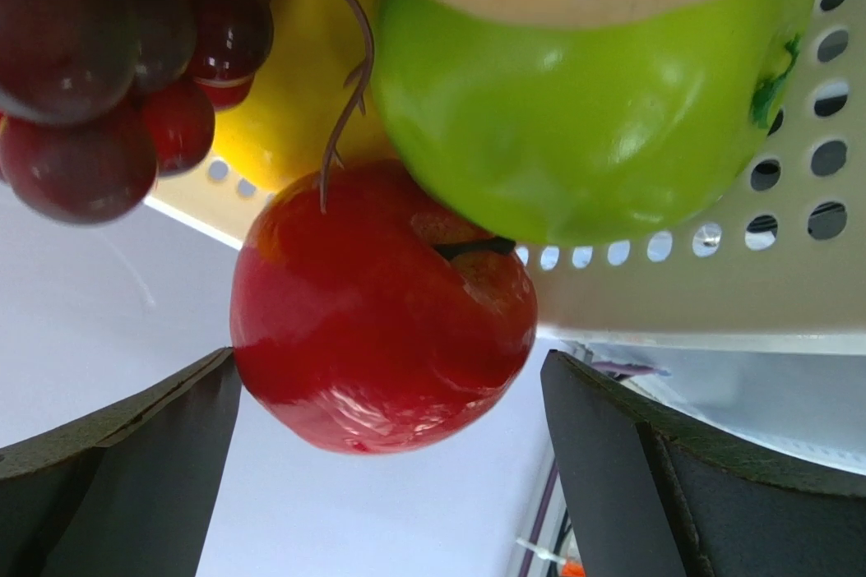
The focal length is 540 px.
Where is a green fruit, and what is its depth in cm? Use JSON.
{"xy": [576, 134], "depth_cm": 8.4}
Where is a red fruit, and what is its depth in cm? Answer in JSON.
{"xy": [383, 331], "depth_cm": 10.7}
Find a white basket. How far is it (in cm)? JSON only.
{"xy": [781, 276], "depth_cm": 9.9}
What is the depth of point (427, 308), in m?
0.108
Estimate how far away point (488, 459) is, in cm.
41.4
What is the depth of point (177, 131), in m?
0.086
